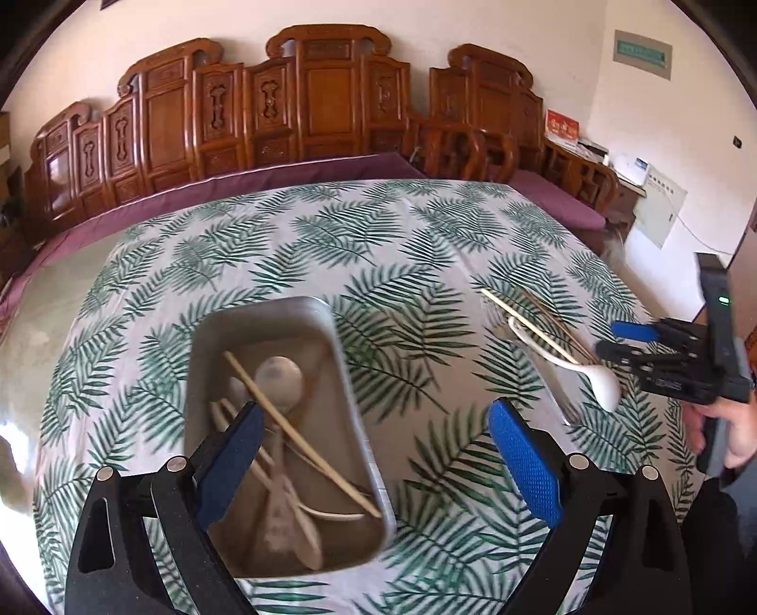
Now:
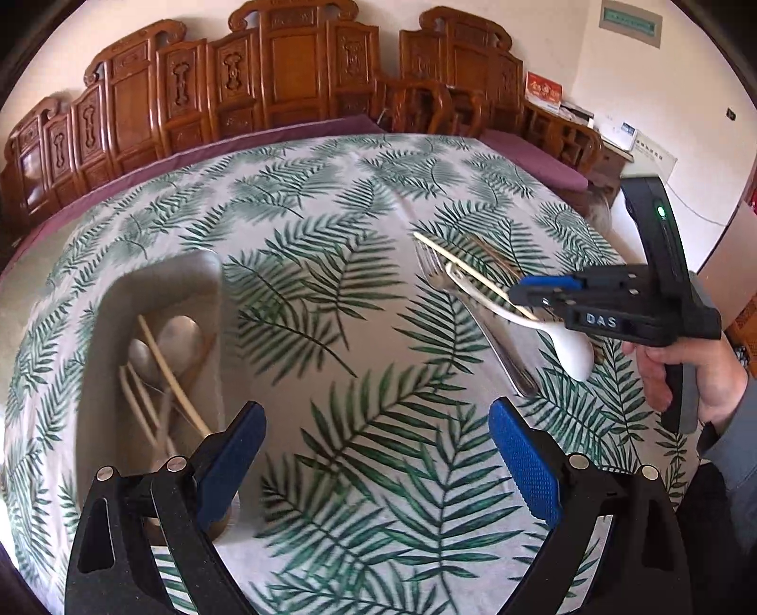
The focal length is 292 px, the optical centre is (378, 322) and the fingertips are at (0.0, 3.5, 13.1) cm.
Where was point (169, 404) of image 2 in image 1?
[281, 443]
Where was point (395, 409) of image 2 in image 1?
[480, 439]
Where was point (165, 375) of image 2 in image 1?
[270, 413]
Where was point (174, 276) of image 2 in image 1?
[278, 320]
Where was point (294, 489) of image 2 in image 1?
[406, 509]
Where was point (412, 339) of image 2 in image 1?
[487, 382]
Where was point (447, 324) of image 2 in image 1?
[512, 369]
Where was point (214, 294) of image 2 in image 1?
[315, 339]
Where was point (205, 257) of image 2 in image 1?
[311, 304]
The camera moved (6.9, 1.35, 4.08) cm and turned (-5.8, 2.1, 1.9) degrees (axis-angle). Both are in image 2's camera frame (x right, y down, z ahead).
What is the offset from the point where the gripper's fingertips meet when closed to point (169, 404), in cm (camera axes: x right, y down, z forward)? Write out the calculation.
Same point in image 1: (281, 443)
Lens distortion: too large to triangulate
Depth ≈ 16.1 cm
Right of the camera ≈ -14.7 cm
Down from the camera ≈ 5.8 cm
From the fingertips = (right, down, depth) - fingertips = (-14.7, 5.8, 16.1) - (0.0, 3.5, 13.1) = (-14.7, 2.3, 3.0) cm
Would the fingertips close on that exact spot? no
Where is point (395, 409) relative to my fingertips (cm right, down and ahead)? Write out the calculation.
Same point in image 1: (480, 439)
Lens distortion: too large to triangulate
Depth ≈ 19.0 cm
Right of the camera ≈ 1.2 cm
Down from the camera ≈ 5.9 cm
From the fingertips = (right, down, depth) - fingertips = (1.2, 5.9, 19.0) - (0.0, 3.5, 13.1) = (1.2, 2.4, 5.9) cm
Would the fingertips close on that exact spot? no
